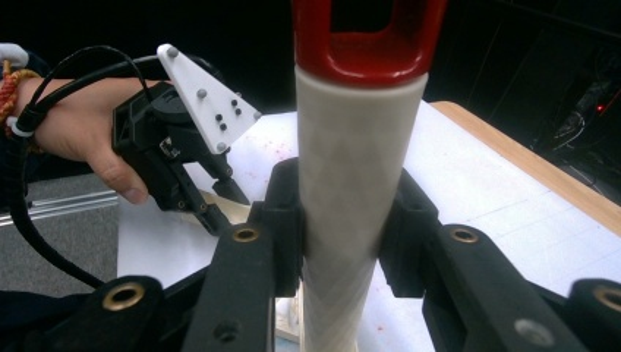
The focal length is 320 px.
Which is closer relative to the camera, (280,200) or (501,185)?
(280,200)

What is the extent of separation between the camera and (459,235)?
7.3 cm

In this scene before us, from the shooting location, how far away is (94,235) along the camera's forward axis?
3.631ft

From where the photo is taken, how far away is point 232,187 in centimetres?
29.9

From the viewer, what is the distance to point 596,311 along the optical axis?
53mm

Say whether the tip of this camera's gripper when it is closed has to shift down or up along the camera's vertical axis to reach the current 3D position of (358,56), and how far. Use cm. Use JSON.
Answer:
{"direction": "up", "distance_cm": 2.9}

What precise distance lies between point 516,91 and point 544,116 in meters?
0.232

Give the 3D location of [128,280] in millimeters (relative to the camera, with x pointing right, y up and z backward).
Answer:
(-35, -20, -61)

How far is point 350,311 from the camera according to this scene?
10.2cm

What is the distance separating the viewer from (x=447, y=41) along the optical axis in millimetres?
1360

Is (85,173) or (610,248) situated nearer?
(610,248)

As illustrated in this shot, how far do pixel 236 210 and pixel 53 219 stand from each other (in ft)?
3.940

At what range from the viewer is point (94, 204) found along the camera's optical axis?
47.53 inches

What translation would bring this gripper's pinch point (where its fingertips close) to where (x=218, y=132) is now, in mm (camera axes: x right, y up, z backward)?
(-68, 34, -94)

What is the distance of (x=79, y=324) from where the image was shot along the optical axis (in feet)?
0.167

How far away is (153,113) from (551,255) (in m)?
0.388

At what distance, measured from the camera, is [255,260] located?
64 mm

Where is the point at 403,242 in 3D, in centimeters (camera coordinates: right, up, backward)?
(2.3, -1.7, -7.9)

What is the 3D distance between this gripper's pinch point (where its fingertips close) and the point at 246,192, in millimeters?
247

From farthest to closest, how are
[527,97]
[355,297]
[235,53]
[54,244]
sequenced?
[527,97]
[54,244]
[235,53]
[355,297]

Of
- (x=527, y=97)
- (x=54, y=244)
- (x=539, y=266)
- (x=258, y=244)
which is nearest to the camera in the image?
(x=258, y=244)

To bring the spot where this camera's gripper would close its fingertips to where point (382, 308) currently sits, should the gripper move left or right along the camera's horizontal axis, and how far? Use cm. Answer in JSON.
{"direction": "right", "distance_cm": 5.1}

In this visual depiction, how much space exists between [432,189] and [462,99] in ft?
3.917

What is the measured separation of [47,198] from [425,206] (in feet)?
5.037

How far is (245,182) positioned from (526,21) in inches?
48.58

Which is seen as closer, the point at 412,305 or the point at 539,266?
the point at 412,305

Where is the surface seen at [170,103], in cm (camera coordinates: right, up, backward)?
(-9.4, 4.9, -21.4)
